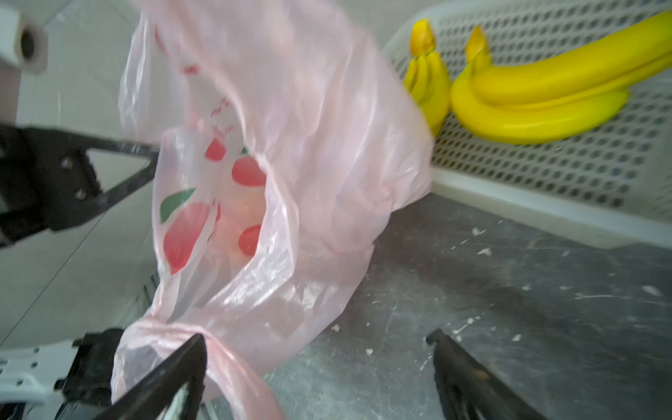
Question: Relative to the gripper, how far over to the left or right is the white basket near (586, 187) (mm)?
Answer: 264 mm right.

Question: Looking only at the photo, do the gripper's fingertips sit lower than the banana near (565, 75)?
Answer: Yes.

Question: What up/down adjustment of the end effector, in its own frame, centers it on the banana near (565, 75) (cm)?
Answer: Go 9.5 cm up.

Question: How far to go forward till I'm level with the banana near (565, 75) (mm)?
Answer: 183 mm in the pointing direction.

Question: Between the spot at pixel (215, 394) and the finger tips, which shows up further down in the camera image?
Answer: In the camera image, the spot at pixel (215, 394) appears further down.

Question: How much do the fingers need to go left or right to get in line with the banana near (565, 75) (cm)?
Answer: Approximately 21.9 cm right.

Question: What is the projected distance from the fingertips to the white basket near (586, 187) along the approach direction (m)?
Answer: About 0.162 m.

